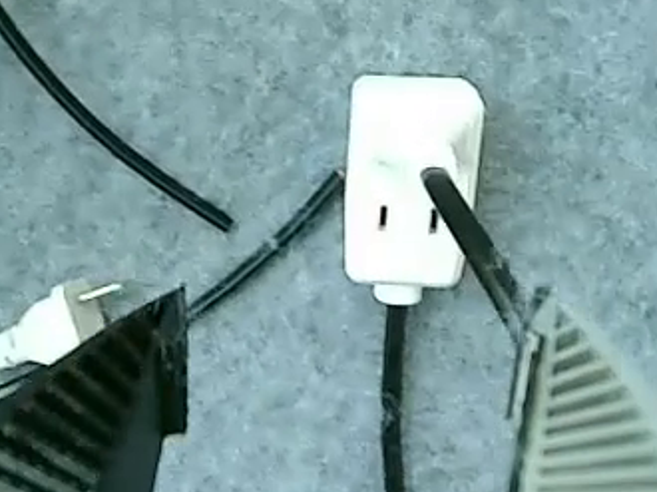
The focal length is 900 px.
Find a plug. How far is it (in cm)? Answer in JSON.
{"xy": [413, 122], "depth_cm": 20.2}
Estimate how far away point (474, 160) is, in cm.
20.8
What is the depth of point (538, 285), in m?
0.231
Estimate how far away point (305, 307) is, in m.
0.242
